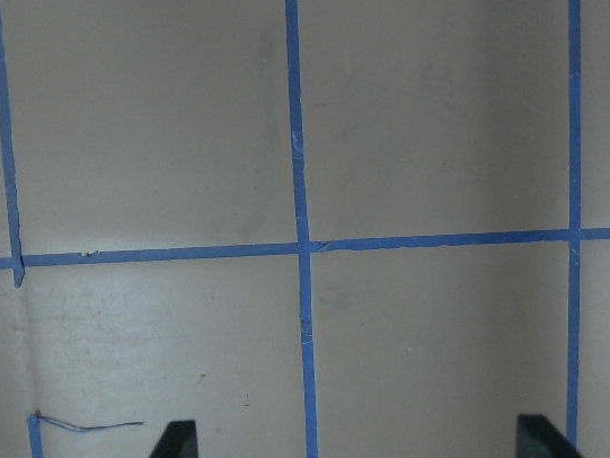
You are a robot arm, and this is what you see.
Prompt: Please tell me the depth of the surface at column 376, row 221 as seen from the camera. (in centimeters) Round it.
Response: about 45 centimeters

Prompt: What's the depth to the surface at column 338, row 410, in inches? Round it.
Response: about 18 inches

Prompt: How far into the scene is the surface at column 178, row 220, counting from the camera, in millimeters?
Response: about 452 millimeters

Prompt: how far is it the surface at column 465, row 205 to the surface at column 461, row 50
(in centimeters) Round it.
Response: about 13 centimeters

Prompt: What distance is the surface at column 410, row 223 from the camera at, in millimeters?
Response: about 454 millimeters

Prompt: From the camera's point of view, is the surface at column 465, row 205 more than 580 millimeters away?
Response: no

